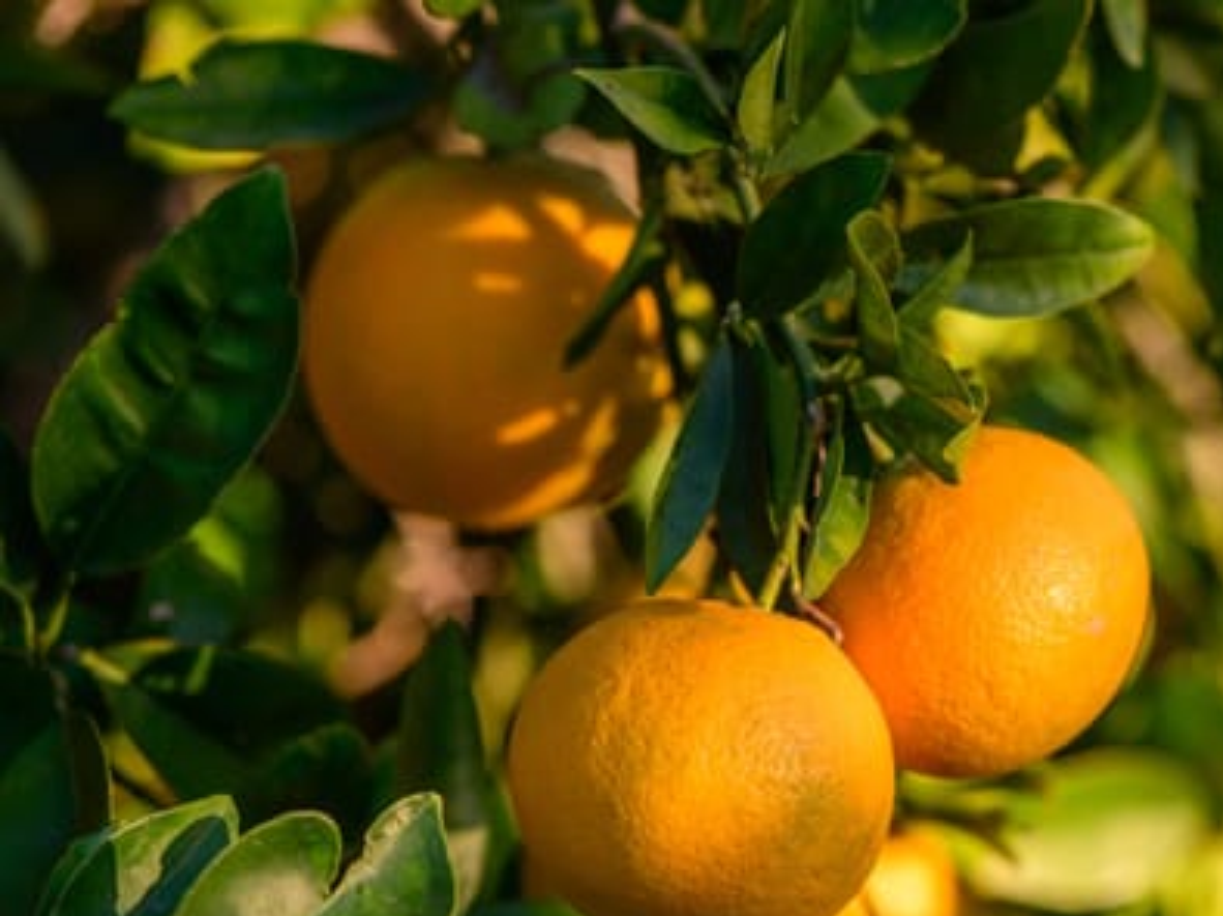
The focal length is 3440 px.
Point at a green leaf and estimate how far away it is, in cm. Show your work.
Pixel: (172, 386)
Edge pixels: (69, 566), (284, 187)
Apparent span = √((284 − 69)² + (566 − 187)²) = 436 px
Physical span ≈ 8.9 cm
Depth = focal length × physical span / apparent span = 3440 × 8.9 / 436 = 70.2 cm
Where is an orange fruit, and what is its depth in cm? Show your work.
Pixel: (699, 777)
Edge pixels: (510, 740), (889, 815)
Apparent span = √((889 − 510)² + (815 − 740)²) = 386 px
Physical span ≈ 7.1 cm
Depth = focal length × physical span / apparent span = 3440 × 7.1 / 386 = 63.3 cm
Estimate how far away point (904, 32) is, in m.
0.696
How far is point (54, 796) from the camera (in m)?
0.684
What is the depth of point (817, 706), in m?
0.636
